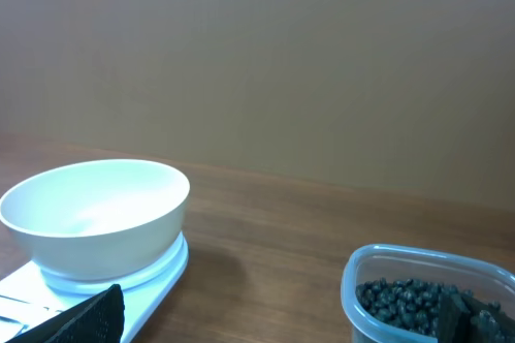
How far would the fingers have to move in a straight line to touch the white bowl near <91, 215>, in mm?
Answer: ~371 millimeters
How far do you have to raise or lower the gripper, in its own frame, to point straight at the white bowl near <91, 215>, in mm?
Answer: down: 121 millimeters
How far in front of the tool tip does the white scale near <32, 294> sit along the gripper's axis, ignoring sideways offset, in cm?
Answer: ~16.2 centimeters
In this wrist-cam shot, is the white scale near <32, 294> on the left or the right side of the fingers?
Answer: left
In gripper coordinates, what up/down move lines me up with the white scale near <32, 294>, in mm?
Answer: down: 147 millimeters
